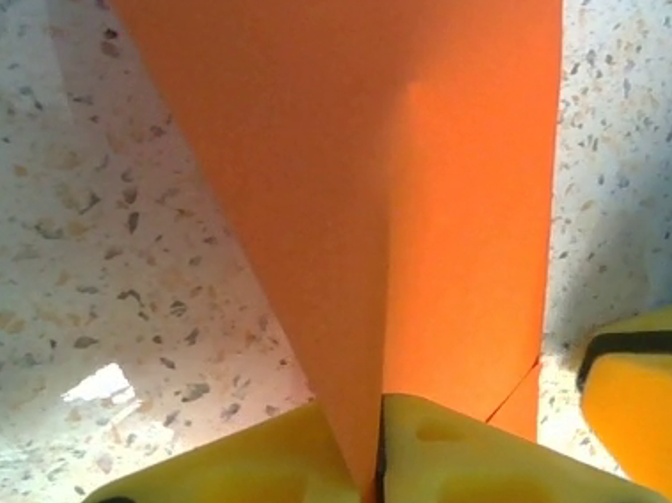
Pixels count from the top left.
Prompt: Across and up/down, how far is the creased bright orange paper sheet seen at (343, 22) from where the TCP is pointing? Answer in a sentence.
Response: The offset is 0.005 m to the left and 0.047 m up.

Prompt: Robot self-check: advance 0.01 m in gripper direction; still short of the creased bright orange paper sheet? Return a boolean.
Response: True

